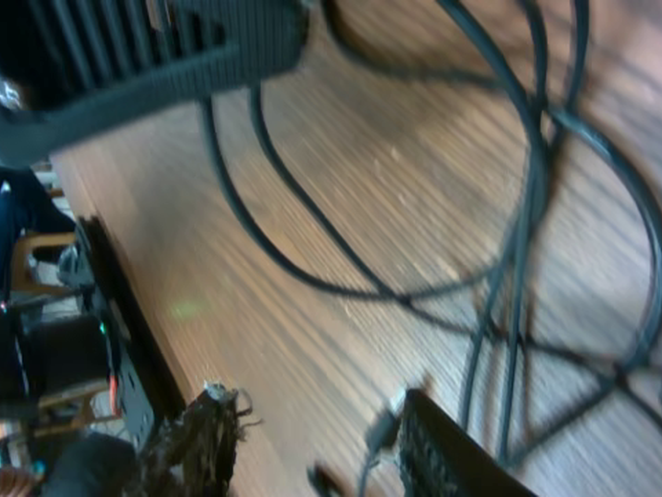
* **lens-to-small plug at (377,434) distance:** 217 mm
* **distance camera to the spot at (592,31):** 136 mm
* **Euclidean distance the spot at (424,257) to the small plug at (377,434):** 92 mm
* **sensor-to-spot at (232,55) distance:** 91 mm
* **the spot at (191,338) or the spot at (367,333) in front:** the spot at (367,333)
